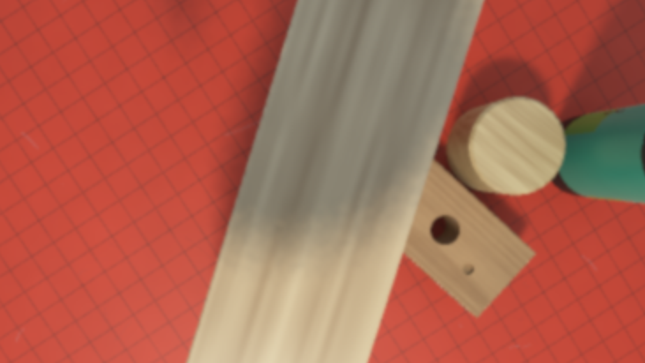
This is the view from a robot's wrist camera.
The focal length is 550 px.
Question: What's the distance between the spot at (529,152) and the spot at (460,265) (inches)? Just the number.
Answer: 2.4

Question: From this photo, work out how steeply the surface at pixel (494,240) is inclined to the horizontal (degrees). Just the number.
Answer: 0

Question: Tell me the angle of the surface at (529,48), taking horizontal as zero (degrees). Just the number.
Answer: 0

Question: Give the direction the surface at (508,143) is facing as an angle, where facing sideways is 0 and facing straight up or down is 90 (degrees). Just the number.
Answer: 90

